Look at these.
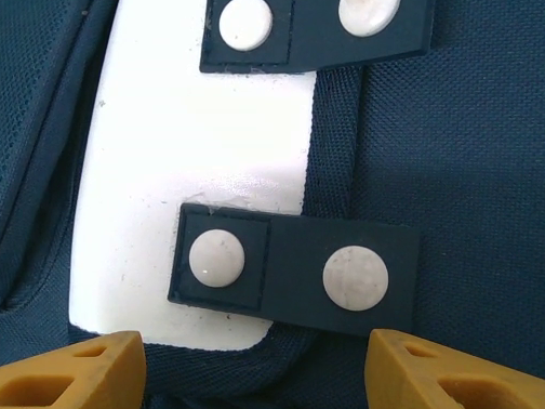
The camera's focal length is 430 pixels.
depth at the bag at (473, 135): 9.6 centimeters
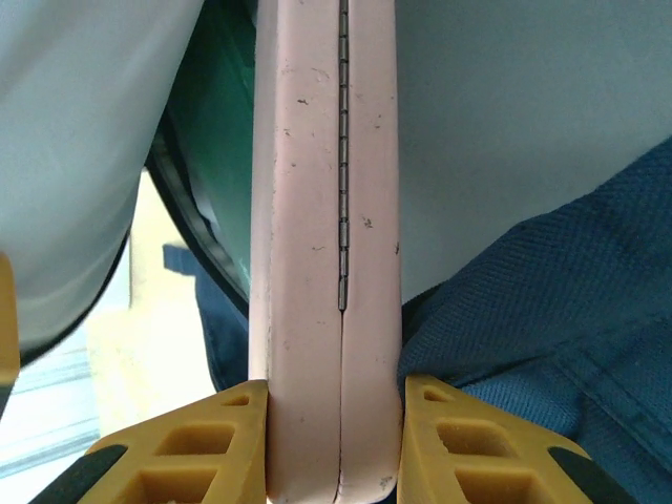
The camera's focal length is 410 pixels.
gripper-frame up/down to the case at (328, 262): 3.1 centimeters up
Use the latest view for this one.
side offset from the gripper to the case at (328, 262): 0.2 centimeters left
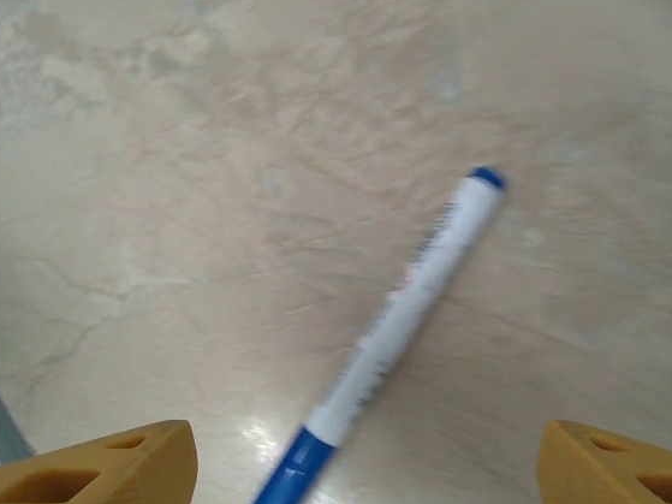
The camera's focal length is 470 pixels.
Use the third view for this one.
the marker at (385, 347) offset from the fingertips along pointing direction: 5.8 centimeters
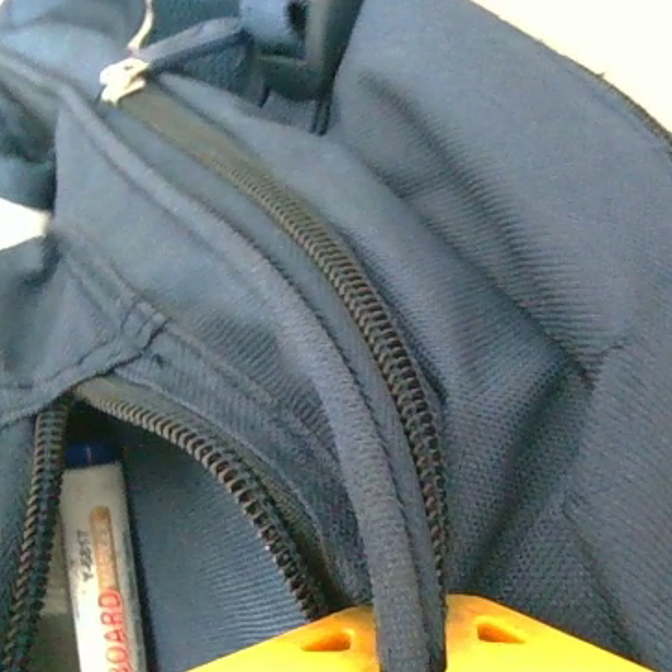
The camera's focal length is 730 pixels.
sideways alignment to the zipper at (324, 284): 1.3 centimeters left
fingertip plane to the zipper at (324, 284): 2.5 centimeters
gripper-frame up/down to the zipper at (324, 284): 3.8 centimeters up
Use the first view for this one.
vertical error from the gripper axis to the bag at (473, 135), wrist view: 4.2 centimeters up
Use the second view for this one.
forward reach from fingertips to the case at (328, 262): 0.8 centimeters
